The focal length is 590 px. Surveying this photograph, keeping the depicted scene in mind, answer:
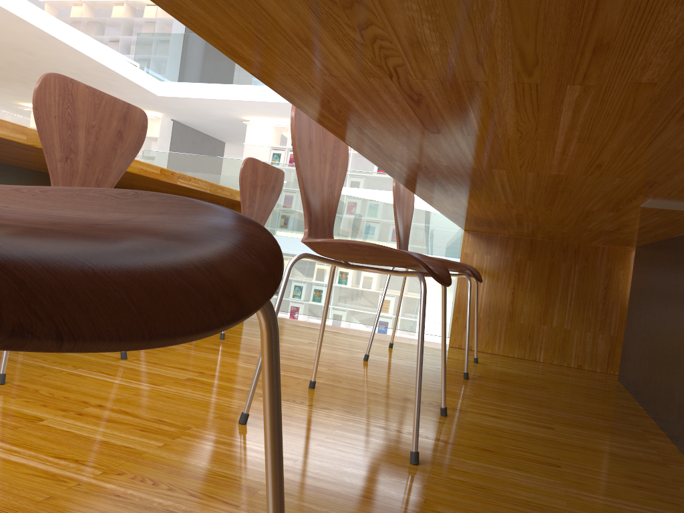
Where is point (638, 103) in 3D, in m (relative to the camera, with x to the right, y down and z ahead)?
(0.29, -0.15, 0.58)

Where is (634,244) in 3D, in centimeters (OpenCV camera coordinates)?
(113, -5, 229)

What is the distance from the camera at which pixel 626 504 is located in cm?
105

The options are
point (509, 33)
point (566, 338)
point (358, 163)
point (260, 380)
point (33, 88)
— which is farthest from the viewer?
point (358, 163)

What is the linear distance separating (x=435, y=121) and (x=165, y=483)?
0.65 m

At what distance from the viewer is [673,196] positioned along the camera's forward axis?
108cm

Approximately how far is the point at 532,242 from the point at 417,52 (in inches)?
92.7

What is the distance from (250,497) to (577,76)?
2.33 feet

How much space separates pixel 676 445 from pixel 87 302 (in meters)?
1.67

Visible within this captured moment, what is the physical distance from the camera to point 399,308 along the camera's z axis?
2.50m

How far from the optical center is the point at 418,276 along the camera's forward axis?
1.20 m

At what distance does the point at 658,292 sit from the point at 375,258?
4.00 feet

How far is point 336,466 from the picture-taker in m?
1.05

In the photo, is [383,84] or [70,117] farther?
[70,117]

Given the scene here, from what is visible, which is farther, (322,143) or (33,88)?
(33,88)

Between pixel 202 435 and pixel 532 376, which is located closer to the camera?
pixel 202 435

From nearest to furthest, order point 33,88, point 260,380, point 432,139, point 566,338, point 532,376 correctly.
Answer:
point 432,139, point 260,380, point 532,376, point 566,338, point 33,88

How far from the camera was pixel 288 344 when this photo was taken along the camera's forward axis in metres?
2.28

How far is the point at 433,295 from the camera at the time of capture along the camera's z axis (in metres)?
2.90

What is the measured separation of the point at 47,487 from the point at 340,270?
2237mm

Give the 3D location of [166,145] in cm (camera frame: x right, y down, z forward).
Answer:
(-308, -196, 1042)

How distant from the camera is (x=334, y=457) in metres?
1.09

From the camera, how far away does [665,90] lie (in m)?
0.53
